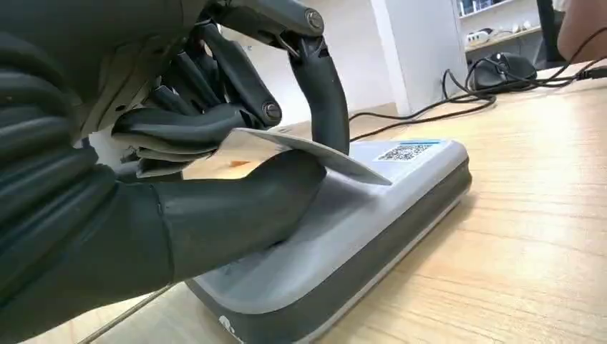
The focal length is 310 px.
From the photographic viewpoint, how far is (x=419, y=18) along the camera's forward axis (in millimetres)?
350

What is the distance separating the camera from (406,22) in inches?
13.11

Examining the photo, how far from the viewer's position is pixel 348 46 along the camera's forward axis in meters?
0.541

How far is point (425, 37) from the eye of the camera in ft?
1.191

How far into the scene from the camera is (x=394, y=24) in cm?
31.7
